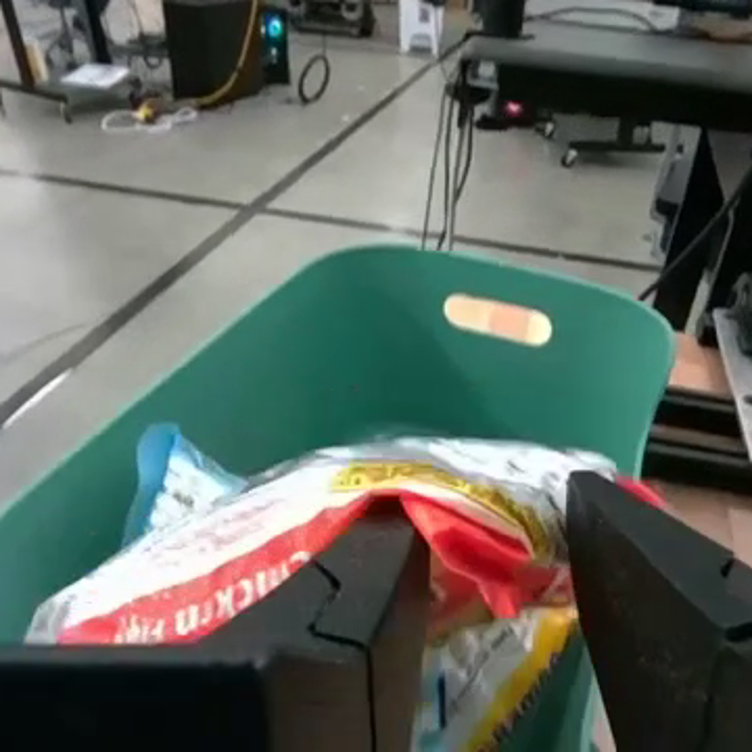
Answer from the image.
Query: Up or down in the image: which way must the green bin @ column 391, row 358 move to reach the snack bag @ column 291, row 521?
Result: down
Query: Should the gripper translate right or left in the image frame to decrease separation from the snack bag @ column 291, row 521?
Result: left
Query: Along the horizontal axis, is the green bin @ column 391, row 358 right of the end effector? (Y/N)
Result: N
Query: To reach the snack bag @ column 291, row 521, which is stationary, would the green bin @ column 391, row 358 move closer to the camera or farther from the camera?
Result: closer
